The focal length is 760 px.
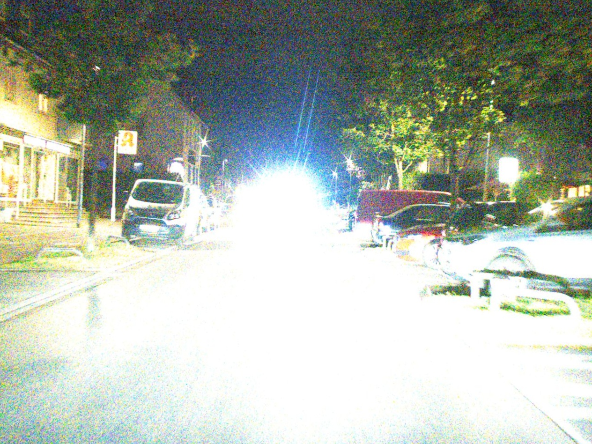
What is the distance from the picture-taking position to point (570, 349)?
25.3 feet

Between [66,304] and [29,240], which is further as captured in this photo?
[29,240]

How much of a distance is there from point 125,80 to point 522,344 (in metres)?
12.1

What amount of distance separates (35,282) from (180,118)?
4414 centimetres

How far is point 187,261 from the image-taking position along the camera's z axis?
18093 millimetres

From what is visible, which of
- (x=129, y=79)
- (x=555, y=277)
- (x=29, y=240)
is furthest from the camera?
(x=29, y=240)

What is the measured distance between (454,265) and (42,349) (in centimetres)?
701

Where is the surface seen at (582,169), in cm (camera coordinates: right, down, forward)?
(1555, -271, 4061)

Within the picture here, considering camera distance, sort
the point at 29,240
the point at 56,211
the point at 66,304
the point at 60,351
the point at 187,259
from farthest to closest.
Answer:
the point at 56,211 > the point at 29,240 > the point at 187,259 > the point at 66,304 > the point at 60,351

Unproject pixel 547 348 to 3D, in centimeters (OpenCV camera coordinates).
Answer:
(259, 124, 774)

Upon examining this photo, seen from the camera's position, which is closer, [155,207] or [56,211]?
[155,207]

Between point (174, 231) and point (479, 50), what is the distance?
34.4 ft

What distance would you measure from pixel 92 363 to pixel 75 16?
11.4 meters

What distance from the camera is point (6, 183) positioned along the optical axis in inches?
1215

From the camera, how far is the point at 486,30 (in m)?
17.6

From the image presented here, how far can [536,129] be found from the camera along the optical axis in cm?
3507

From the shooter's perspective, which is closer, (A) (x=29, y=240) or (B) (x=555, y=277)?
(B) (x=555, y=277)

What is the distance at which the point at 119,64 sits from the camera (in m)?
16.7

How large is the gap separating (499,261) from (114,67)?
9.99 meters

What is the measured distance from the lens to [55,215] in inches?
1298

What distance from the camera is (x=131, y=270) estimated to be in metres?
15.7

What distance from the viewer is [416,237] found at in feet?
56.7

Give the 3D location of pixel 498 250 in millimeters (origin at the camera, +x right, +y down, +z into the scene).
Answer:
(3198, 422, 11843)
